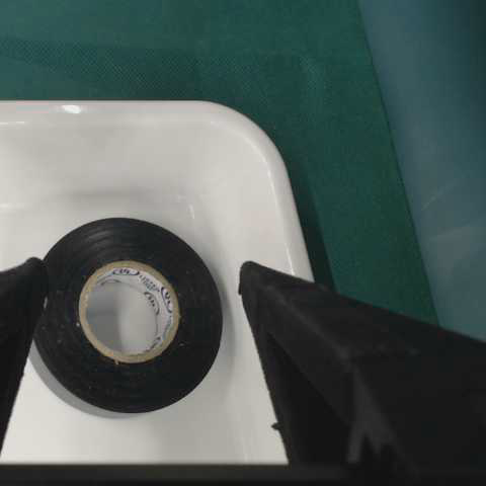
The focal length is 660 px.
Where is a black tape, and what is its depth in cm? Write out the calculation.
Pixel: (113, 385)
Edge pixels: (117, 411), (143, 221)
Span in the image = sqrt((143 - 117)**2 + (411 - 221)**2) = 192 px
Real span ~ 7.1 cm
Distance = focal length * real span / span in the image = 660 * 7.1 / 192 = 24.4 cm
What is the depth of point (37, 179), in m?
0.247
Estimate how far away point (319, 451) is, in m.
0.117
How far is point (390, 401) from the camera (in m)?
0.081
